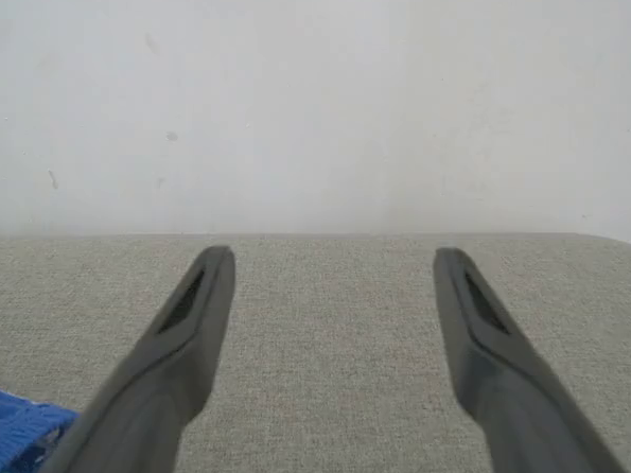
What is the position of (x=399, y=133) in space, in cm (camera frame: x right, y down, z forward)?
(8.2, -10.1, 50.5)

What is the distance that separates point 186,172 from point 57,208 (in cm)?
14.6

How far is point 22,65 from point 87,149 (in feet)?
0.31

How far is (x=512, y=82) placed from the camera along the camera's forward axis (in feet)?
1.56

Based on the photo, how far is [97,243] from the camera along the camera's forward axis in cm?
40.7

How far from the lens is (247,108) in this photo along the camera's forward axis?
492 millimetres

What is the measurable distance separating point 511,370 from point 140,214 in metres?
0.53

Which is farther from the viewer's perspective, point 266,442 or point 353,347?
point 353,347

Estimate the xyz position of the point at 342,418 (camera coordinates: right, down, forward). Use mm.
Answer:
(13, 86, 255)

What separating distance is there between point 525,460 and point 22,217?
1.970 ft

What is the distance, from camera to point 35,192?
545 mm

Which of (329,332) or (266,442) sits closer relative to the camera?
(266,442)

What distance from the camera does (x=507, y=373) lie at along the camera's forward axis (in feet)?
0.24

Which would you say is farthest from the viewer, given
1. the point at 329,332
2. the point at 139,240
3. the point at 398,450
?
the point at 139,240

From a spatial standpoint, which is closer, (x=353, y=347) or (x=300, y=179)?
(x=353, y=347)

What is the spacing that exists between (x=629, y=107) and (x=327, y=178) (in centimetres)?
30.6

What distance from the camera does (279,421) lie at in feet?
0.83

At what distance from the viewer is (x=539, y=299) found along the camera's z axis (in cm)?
35.5

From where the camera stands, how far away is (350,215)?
0.56 m

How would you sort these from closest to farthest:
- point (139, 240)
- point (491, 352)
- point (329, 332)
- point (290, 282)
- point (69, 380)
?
point (491, 352), point (69, 380), point (329, 332), point (290, 282), point (139, 240)

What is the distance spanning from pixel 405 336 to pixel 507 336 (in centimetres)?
23.4

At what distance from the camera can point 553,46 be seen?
0.46m

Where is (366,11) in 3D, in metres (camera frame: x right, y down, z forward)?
(0.044, -0.196, 0.440)
